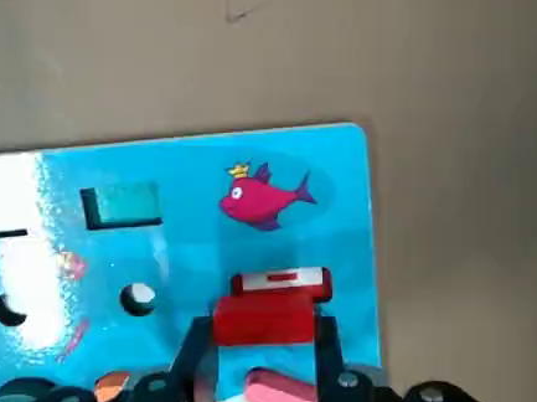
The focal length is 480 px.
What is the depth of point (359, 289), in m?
0.162
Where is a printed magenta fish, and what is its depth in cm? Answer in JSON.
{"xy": [256, 204], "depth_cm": 15.6}
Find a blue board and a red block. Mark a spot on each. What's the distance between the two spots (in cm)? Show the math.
Blue board: pixel (46, 245), depth ≈ 16.0 cm
Red block: pixel (263, 319), depth ≈ 14.7 cm
Difference in the image plane ≈ 7.6 cm
Depth difference = 16.0 − 14.7 = 1.3 cm
Total distance = √(difference in the image plane² + depth difference²) = √(7.6² + 1.3²) = 7.7 cm
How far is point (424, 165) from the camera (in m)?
0.157
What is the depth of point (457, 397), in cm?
10.0
